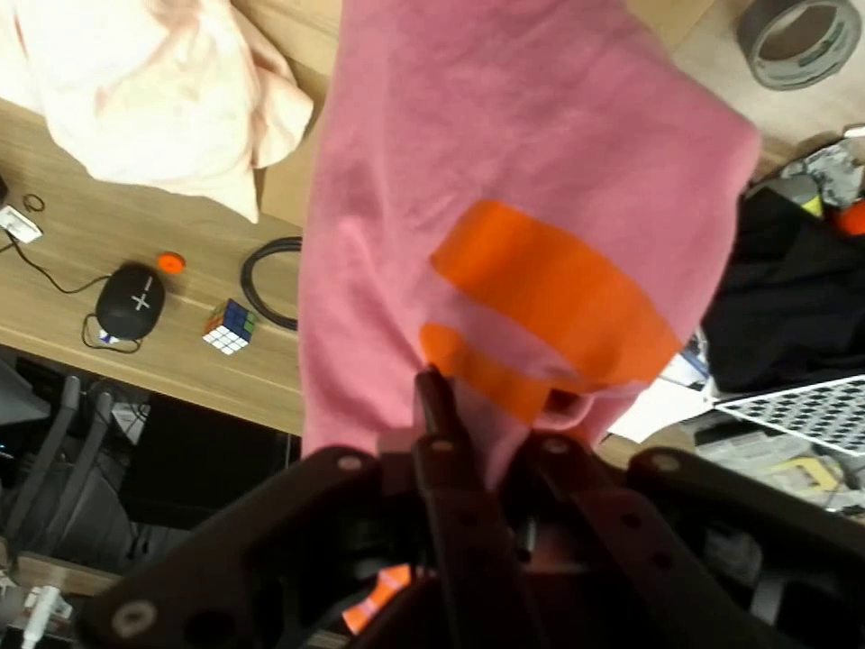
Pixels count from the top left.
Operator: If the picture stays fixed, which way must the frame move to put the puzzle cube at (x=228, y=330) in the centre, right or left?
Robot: left
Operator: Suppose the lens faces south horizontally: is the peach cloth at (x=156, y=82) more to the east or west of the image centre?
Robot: east
